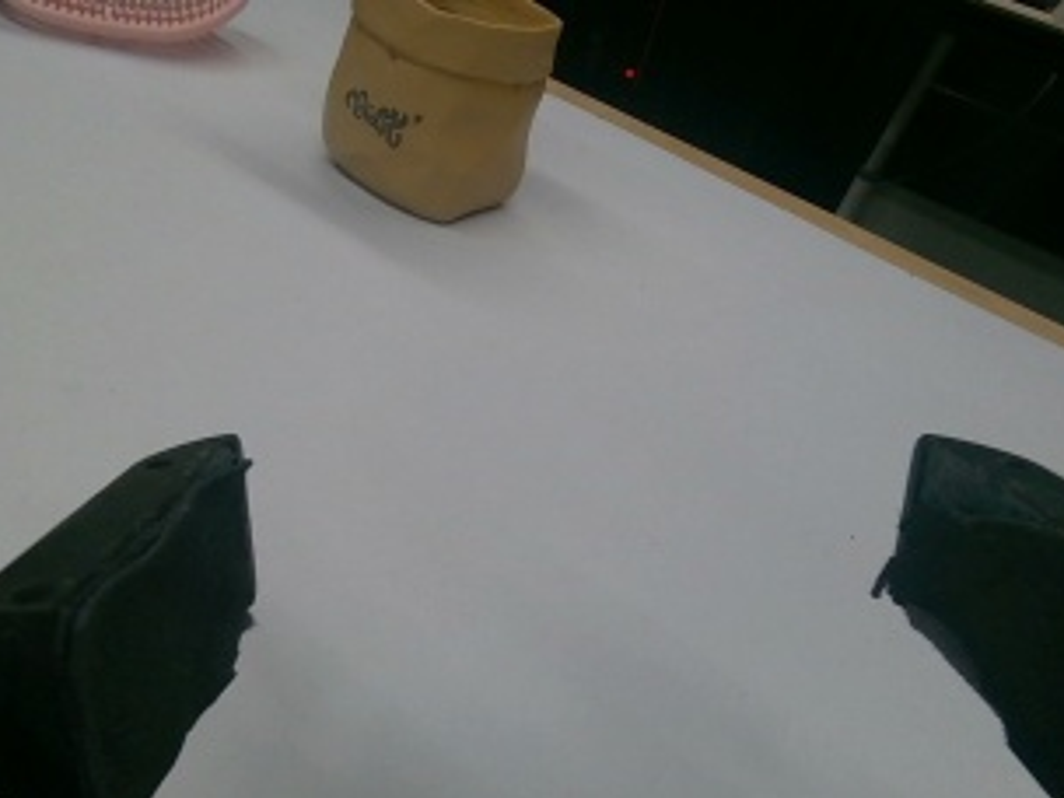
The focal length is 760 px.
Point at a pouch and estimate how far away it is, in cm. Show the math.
Location: (439, 106)
Edge pixels: (335, 71), (531, 125)
Apparent span = √((531 − 335)² + (125 − 71)²) = 203 px
Actual span ≈ 7.8 cm
Depth = focal length × actual span / apparent span = 760 × 7.8 / 203 = 29.2 cm
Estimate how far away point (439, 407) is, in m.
0.22
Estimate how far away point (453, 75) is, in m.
0.27
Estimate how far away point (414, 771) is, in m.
0.14
